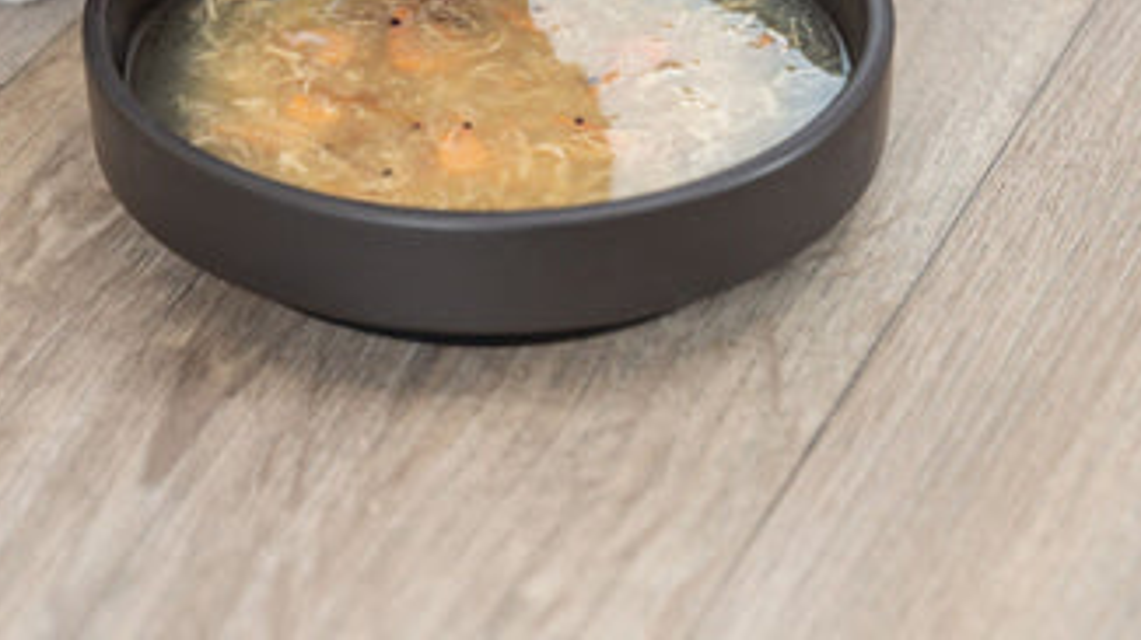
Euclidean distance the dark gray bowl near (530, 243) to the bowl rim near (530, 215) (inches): 0.2
